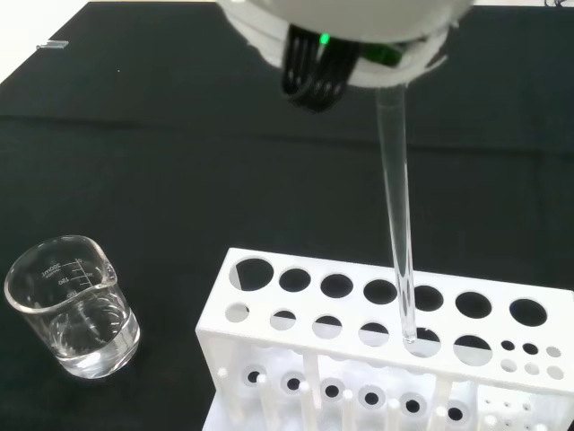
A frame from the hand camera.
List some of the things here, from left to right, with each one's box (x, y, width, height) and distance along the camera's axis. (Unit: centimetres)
- glass beaker: [4, 235, 136, 144], 43.8 cm
- white test tube rack: [196, 249, 378, 182], 33.7 cm

